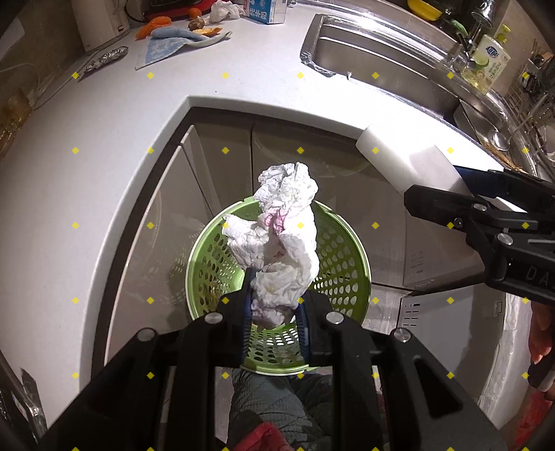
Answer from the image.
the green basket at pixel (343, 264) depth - 36.5 cm
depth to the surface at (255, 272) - 10.9 cm
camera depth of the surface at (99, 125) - 18.3 cm
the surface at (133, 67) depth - 23.4 cm
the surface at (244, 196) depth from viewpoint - 43.1 cm
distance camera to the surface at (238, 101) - 20.3 cm
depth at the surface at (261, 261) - 11.2 cm
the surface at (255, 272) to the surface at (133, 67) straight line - 38.4 cm
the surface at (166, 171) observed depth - 23.0 cm
